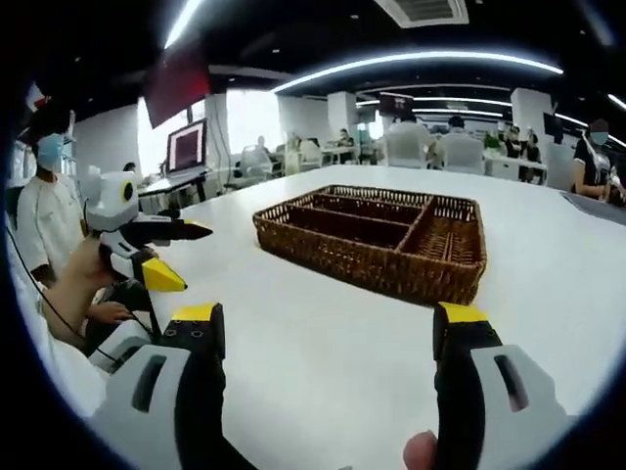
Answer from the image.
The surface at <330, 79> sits 169.2 inches from the camera.
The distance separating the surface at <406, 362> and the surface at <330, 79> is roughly 215.1 inches.
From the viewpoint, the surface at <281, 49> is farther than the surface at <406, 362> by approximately 99.1 inches.
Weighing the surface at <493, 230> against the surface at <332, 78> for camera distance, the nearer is the surface at <493, 230>.
